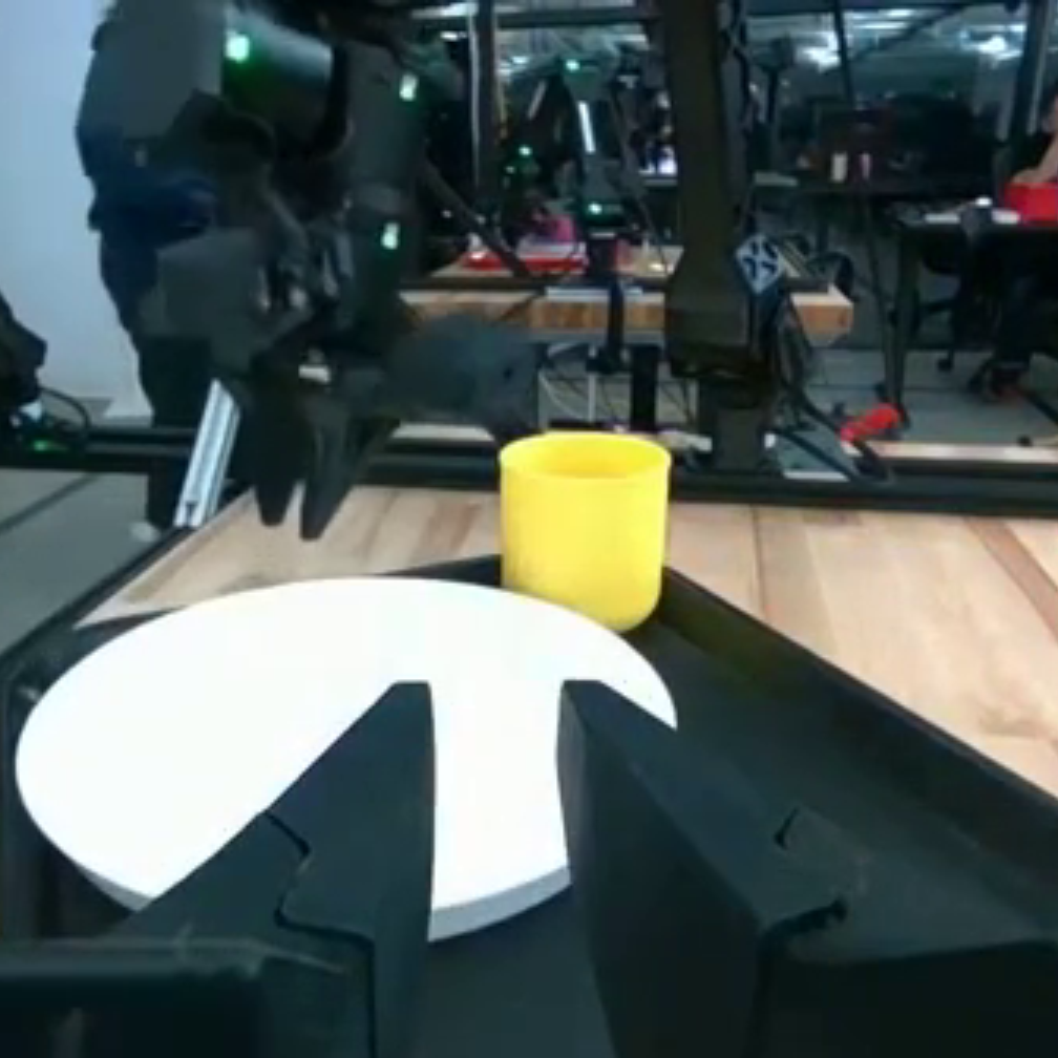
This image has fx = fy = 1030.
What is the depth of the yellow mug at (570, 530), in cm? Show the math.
Actual span ≈ 8.3 cm
Edges: (502, 530), (665, 530)
Span in the image = 665 − 502 = 163 px
Depth = focal length × actual span ÷ span in the image = 1030 × 8.3 ÷ 163 = 52.4 cm
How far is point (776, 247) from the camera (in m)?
0.680
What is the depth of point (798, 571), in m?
0.612
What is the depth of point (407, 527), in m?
0.699
